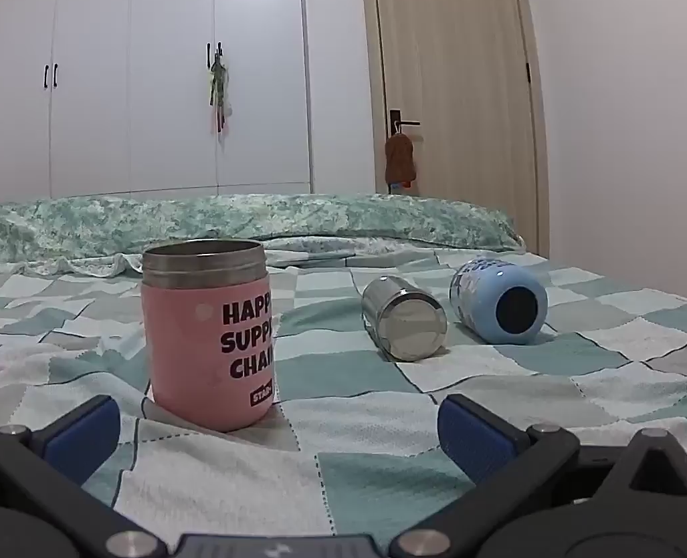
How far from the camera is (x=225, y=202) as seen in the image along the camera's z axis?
47.78 inches

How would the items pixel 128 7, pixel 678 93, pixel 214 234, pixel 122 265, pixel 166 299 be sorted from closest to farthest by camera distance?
1. pixel 166 299
2. pixel 122 265
3. pixel 214 234
4. pixel 678 93
5. pixel 128 7

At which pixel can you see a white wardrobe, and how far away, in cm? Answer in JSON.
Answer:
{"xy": [149, 51], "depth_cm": 214.1}

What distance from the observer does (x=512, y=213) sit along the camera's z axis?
247.2cm

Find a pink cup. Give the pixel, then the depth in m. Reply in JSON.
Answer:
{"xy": [209, 335], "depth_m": 0.278}

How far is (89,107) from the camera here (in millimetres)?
2138

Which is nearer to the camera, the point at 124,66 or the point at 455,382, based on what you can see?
the point at 455,382

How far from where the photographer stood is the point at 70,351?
1.369 feet

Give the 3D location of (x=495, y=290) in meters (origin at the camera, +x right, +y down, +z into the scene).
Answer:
(0.148, 0.011, 0.470)

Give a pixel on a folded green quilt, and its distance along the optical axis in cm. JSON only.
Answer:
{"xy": [216, 225], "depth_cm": 114.2}

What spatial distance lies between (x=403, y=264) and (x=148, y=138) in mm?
1675

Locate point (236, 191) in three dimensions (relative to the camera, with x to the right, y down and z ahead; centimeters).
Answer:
(-49.7, -41.2, 228.1)

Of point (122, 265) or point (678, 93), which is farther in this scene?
point (678, 93)

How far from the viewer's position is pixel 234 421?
293mm

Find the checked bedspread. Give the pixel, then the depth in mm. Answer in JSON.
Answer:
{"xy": [350, 472], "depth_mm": 229}

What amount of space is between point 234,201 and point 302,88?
50.20 inches

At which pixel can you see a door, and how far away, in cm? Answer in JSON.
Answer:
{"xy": [457, 71], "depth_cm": 235.1}

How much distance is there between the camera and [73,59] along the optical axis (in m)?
2.092

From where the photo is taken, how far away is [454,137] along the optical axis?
2389mm

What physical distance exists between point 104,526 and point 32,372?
0.364 m

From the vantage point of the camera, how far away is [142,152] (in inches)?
86.62

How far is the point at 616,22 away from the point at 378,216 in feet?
5.155

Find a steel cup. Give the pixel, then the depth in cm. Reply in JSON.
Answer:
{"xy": [405, 319], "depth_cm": 43.4}
